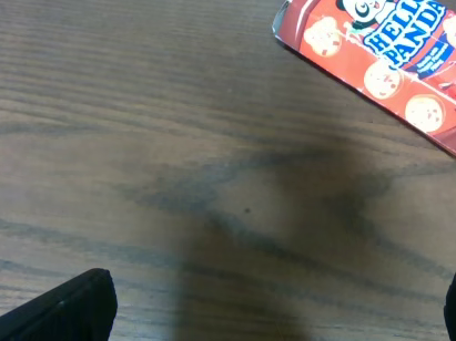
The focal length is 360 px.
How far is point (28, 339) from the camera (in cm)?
6.6
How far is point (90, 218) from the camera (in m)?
0.197
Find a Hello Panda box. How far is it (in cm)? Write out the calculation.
Pixel: (424, 62)
Opposite edges: (374, 101), (436, 1)
Size in the image = sqrt((436 - 374)^2 + (101 - 1)^2) = 118 px
Real size: about 6.7 cm
Distance from the camera = focal length * real size / size in the image = 360 * 6.7 / 118 = 20.4 cm
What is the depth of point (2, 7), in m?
0.247
